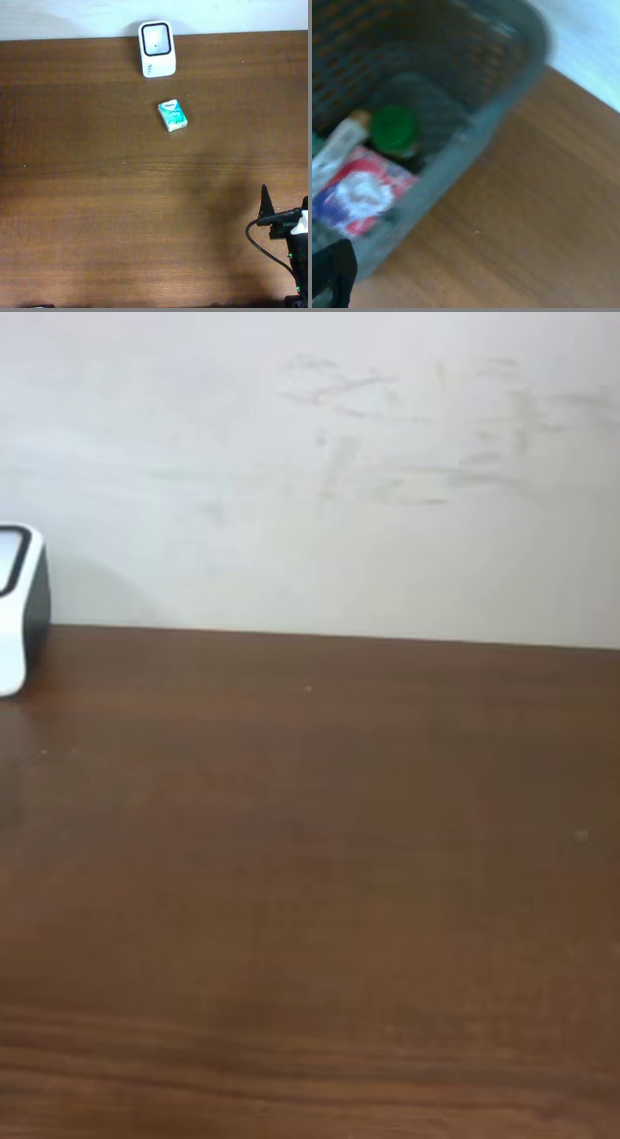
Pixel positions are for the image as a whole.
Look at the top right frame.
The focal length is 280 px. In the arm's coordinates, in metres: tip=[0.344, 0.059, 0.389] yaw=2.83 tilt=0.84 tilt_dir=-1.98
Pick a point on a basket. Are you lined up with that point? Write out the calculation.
Basket: at (478, 128)
Going straight down, the gripper lands at: (467, 262)
Gap right in the picture ≈ -0.001 m
Gap up in the picture ≈ 0.110 m
Picture right, in the arm's axes = (cos(yaw), sin(yaw)) = (cos(2.83), sin(2.83)) = (-0.952, 0.307)
Picture up, in the arm's axes = (-sin(yaw), cos(yaw)) = (-0.307, -0.952)
Move = gap right * picture right + gap up * picture up = -0.001 * (-0.952, 0.307) + 0.110 * (-0.307, -0.952) = (-0.033, -0.105) m
Goal = tip + move = (0.344, 0.059) + (-0.033, -0.105) = (0.311, -0.046) m
Distance to move = sqrt((-0.033)^2 + (-0.105)^2) = 0.110 m
Lined up (within 0.02 m)? 0.110 >= 0.02, so no
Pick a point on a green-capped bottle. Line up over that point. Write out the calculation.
Green-capped bottle: at (393, 128)
Going straight down, the gripper lands at: (467, 262)
Gap right in the picture ≈ -0.123 m
Gap up in the picture ≈ 0.188 m
Picture right, in the arm's axes = (cos(yaw), sin(yaw)) = (cos(2.83), sin(2.83)) = (-0.952, 0.307)
Picture up, in the arm's axes = (-sin(yaw), cos(yaw)) = (-0.307, -0.952)
Move = gap right * picture right + gap up * picture up = -0.123 * (-0.952, 0.307) + 0.188 * (-0.307, -0.952) = (0.059, -0.217) m
Goal = tip + move = (0.344, 0.059) + (0.059, -0.217) = (0.403, -0.158) m
Distance to move = sqrt(0.059^2 + (-0.217)^2) = 0.225 m
Lined up to begin with (within 0.02 m)? 0.225 >= 0.02, so no
